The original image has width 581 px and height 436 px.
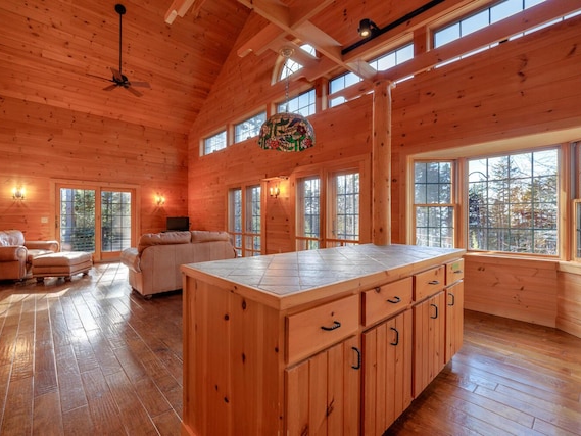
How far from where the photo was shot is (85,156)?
6966 mm

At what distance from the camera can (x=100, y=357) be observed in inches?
88.5

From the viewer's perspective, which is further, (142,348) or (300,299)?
(142,348)

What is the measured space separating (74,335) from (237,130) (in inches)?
209

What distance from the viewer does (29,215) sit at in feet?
20.5

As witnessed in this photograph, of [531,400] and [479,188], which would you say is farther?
[479,188]

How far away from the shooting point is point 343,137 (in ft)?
14.4

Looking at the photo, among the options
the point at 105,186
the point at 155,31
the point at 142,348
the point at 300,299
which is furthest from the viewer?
the point at 105,186

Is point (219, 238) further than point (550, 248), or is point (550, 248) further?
point (219, 238)

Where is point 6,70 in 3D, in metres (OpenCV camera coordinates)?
(-5.88, -3.04, 5.58)

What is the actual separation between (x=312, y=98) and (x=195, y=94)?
3.95m

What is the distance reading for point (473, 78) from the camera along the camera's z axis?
3224mm

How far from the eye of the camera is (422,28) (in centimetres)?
359

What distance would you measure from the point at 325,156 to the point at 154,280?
3.21 m

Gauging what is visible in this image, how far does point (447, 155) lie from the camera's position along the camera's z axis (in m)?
3.65

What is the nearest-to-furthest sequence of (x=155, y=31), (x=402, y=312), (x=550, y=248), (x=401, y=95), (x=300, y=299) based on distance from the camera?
(x=300, y=299)
(x=402, y=312)
(x=550, y=248)
(x=401, y=95)
(x=155, y=31)

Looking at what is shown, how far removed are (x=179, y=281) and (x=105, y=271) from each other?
2953 millimetres

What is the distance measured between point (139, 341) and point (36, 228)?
235 inches

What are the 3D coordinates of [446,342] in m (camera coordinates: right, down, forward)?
(1.12, 0.90, 2.04)

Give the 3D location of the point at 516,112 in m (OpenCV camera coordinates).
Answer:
(2.34, -1.09, 2.96)

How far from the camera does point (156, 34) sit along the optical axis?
5.76 m

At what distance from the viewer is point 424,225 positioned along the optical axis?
3.84 metres

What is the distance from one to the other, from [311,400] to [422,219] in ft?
11.0
